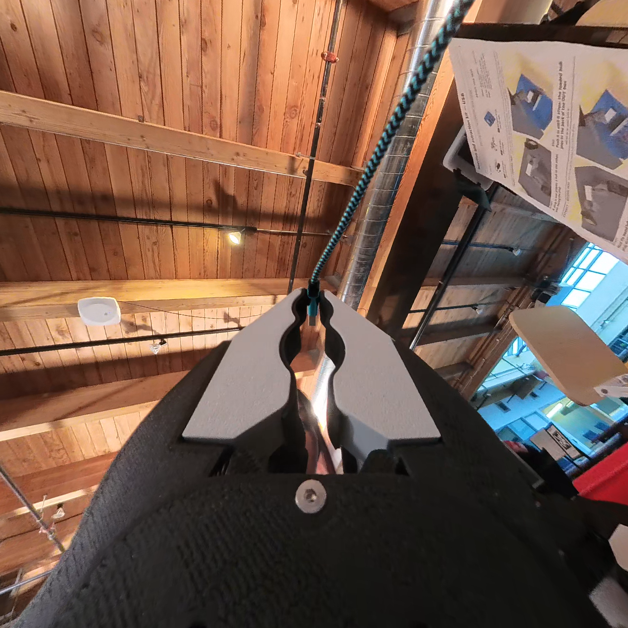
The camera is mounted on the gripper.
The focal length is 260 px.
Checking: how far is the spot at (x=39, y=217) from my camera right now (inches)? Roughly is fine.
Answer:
76 in.
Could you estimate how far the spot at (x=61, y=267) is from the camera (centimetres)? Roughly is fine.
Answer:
215 cm.
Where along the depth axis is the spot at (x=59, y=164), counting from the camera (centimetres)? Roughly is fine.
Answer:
182 cm.
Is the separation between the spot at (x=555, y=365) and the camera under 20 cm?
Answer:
Nope.
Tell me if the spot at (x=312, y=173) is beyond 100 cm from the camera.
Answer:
Yep.
